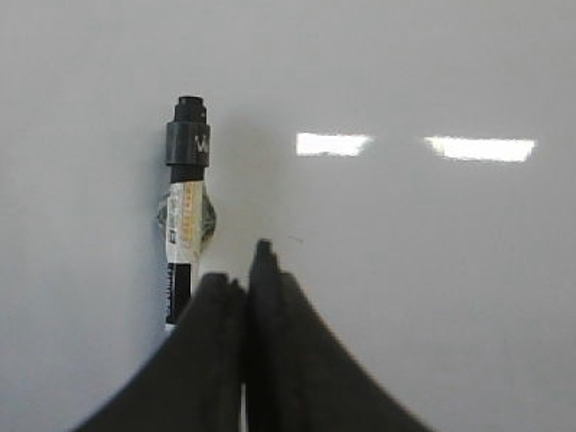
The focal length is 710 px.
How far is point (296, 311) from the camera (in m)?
0.10
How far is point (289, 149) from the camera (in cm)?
36.5
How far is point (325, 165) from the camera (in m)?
0.36
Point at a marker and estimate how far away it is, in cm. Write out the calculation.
Location: (186, 132)
Endpoints: (166, 212), (201, 212)
Size in pixels = 201 - 166 = 35 px
Physical size ≈ 1.7 cm
Depth = focal length × physical size / size in pixels = 710 × 1.7 / 35 = 34.5 cm
